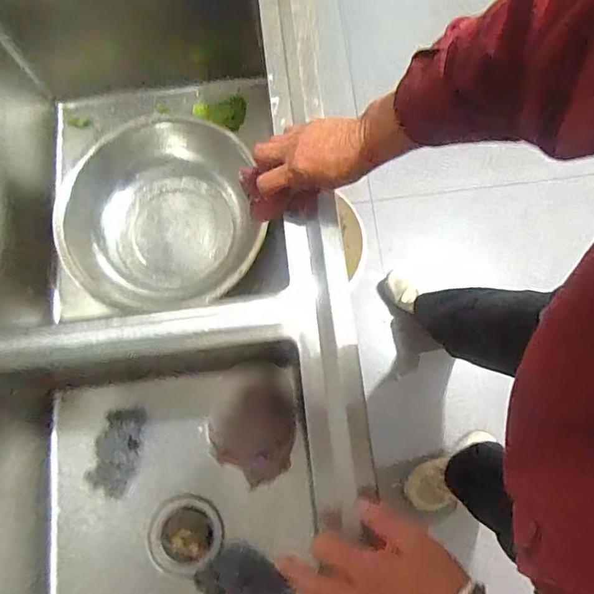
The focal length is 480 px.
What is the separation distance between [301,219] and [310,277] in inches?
3.07

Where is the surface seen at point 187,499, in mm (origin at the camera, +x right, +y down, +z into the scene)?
(-168, 309, 741)

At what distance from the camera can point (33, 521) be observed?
747mm

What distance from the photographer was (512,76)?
356mm

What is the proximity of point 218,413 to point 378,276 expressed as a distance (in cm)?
67.8

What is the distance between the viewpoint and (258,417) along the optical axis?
0.77 metres

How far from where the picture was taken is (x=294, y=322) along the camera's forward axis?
56.0cm

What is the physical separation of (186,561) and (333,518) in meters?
0.32

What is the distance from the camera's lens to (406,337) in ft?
4.33

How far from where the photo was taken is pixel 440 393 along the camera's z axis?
130.9cm

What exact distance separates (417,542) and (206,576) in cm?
38.5

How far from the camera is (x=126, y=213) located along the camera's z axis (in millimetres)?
830

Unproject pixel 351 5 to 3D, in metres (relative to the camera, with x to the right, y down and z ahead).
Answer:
(0.193, -1.032, 1.715)

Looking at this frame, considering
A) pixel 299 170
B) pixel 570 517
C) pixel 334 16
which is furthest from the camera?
pixel 334 16

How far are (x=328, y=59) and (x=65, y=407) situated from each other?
1.56 metres

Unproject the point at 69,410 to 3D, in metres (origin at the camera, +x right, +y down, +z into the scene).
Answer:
(-0.359, 0.178, 0.763)

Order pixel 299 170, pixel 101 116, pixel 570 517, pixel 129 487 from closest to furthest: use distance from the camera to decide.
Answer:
pixel 570 517
pixel 299 170
pixel 129 487
pixel 101 116

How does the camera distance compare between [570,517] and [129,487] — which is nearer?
[570,517]

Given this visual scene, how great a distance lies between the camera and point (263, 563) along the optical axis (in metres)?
0.71

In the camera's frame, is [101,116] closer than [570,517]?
No

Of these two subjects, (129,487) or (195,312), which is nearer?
(195,312)

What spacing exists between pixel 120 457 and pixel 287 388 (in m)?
0.27

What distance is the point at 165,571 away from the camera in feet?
2.36
